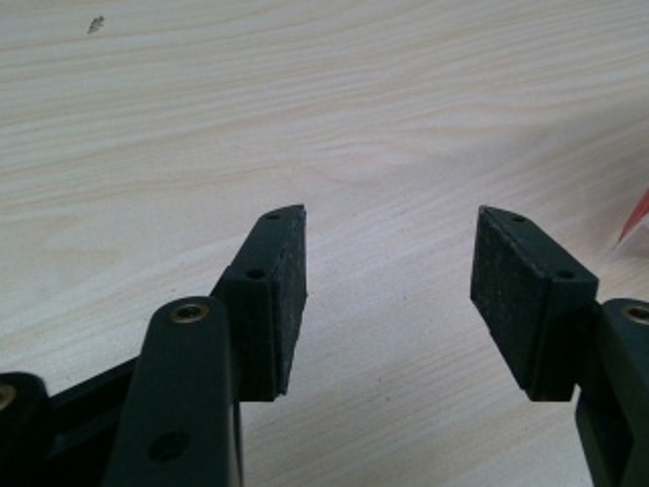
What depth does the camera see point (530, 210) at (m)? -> 0.18 m
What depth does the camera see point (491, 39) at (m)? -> 0.25 m
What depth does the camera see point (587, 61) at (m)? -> 0.24 m
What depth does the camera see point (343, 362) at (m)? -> 0.14 m
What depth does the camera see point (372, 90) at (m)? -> 0.22 m
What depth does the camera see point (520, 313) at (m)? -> 0.08 m
